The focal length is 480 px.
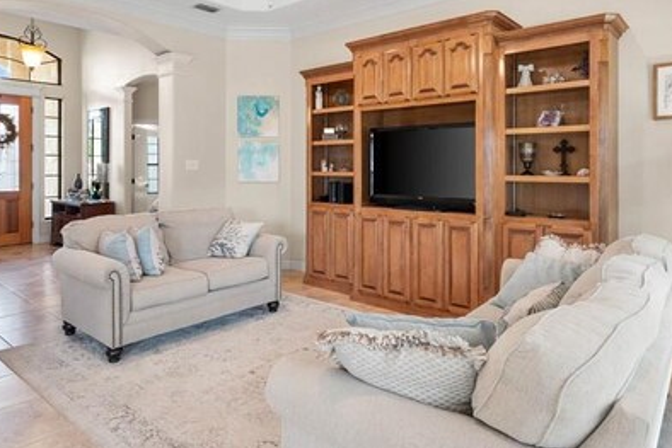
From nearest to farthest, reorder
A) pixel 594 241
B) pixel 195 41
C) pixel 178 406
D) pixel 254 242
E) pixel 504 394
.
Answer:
pixel 504 394 < pixel 178 406 < pixel 594 241 < pixel 254 242 < pixel 195 41

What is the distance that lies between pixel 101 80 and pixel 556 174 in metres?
7.19

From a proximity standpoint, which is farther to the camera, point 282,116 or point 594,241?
point 282,116

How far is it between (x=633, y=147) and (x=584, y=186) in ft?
1.46

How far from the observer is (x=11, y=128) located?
7.48 m

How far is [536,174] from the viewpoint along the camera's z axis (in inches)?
156

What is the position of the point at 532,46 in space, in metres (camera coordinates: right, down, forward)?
(1.51, -1.37, 3.61)

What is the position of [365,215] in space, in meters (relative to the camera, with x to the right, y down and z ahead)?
(0.28, -0.10, 4.63)

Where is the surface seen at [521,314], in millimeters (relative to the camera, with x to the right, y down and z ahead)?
(739, 350, 2001)

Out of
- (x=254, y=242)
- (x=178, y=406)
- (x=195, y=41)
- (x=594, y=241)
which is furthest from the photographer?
(x=195, y=41)

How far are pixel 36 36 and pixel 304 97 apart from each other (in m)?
4.63

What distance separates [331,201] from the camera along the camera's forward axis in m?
5.18

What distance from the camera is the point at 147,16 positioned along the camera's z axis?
493 centimetres

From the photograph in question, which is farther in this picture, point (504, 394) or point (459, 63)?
point (459, 63)

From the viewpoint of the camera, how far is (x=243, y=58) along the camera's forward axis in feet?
19.0

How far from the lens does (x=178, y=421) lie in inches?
102

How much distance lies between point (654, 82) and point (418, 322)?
2996mm

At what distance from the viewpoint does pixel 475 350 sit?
1458 mm

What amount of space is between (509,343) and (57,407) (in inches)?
97.9

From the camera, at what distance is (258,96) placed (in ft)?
19.1

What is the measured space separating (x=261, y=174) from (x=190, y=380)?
324cm

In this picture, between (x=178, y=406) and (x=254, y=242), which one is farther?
(x=254, y=242)

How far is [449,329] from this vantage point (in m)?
1.65
